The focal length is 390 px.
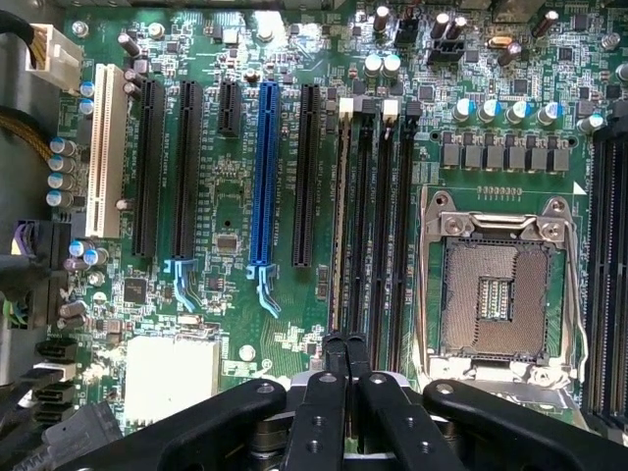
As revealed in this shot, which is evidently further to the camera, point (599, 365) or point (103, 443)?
point (599, 365)

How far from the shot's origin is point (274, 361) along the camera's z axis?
0.197 metres

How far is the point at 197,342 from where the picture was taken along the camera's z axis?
0.195 metres

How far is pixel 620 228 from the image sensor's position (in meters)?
0.183

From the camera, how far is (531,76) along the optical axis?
0.625ft

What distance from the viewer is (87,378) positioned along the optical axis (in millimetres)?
203

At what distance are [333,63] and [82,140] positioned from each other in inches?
5.37

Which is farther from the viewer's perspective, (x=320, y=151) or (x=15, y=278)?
(x=320, y=151)

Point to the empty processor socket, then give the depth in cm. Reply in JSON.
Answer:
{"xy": [495, 293], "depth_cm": 18.9}

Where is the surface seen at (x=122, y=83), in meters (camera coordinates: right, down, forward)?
(-0.097, -0.080, 0.195)

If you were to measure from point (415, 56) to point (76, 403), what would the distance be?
25.3 centimetres

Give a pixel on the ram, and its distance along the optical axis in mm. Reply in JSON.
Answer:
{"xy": [340, 216], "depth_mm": 193}

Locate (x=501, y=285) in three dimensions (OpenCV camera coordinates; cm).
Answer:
(9.3, 2.2, 18.9)

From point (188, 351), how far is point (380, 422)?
0.131 metres

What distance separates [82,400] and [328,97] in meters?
0.205

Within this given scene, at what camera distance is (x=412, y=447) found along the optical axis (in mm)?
75

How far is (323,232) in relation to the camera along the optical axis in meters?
0.196

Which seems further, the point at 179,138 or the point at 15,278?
the point at 179,138

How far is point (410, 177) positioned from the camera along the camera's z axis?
0.190 metres
